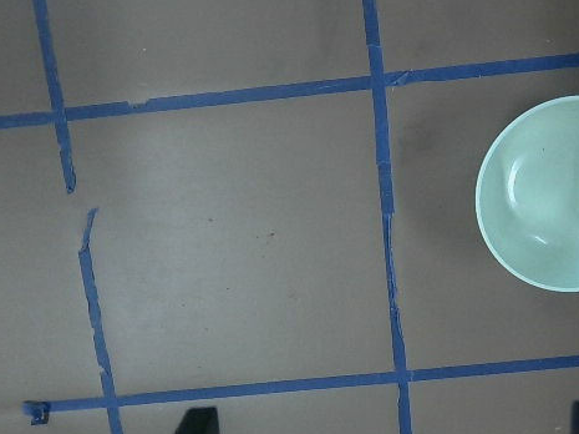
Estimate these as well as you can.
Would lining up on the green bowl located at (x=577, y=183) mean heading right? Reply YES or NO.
YES
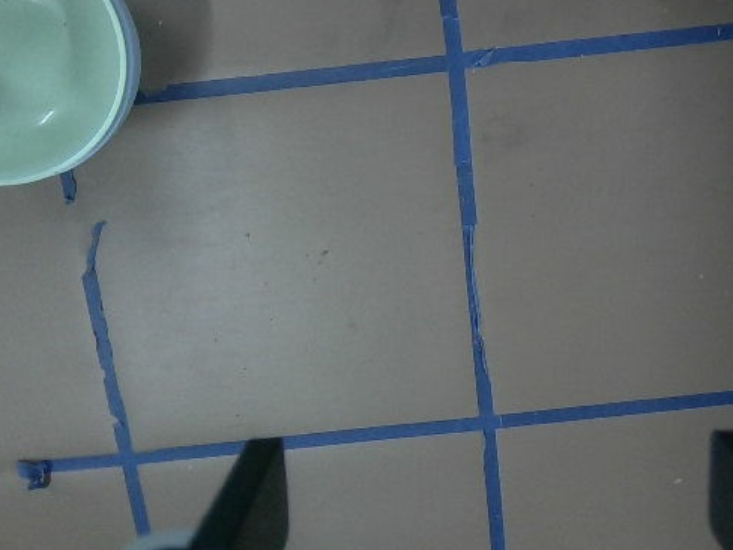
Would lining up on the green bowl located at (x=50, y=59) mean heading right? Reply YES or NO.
NO
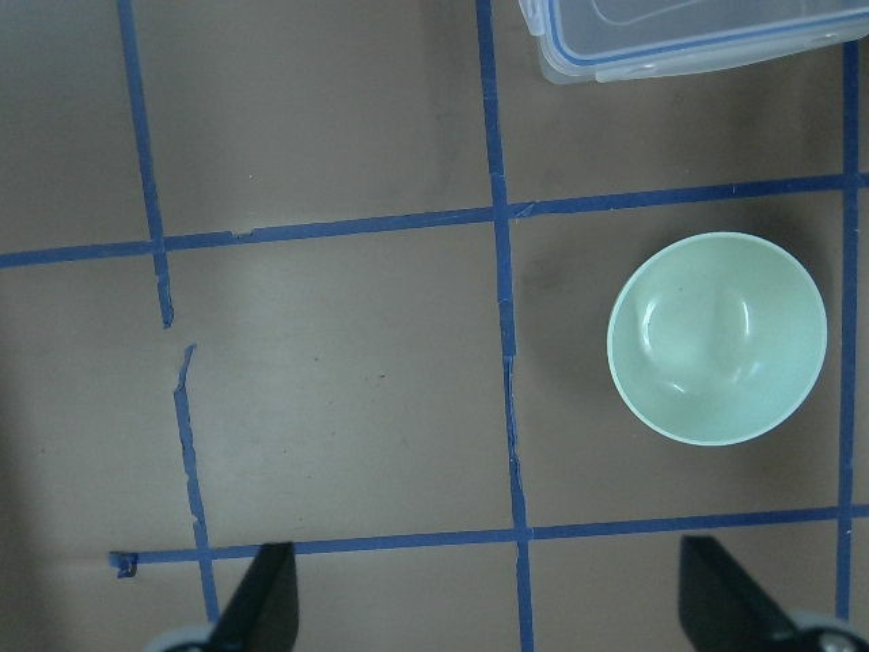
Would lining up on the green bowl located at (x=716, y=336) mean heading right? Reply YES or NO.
YES
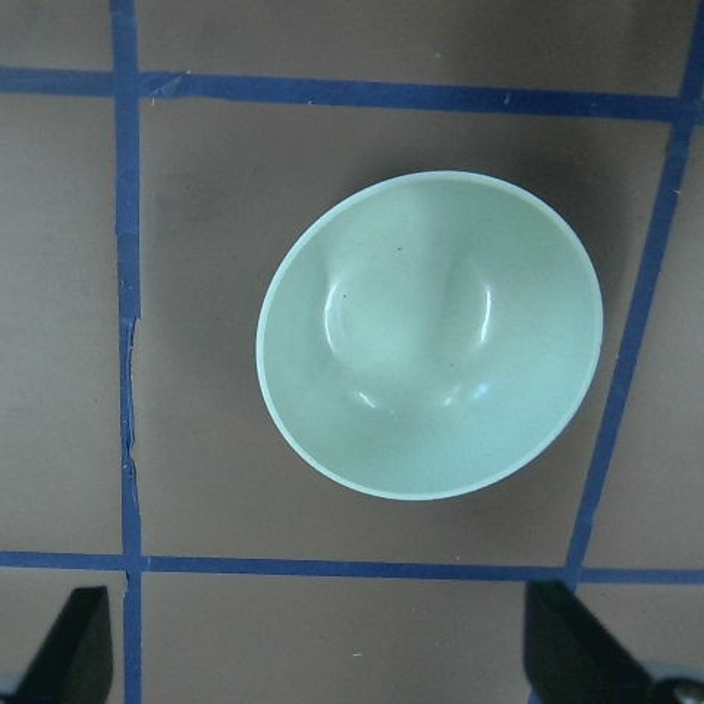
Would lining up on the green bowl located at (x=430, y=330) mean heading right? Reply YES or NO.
YES
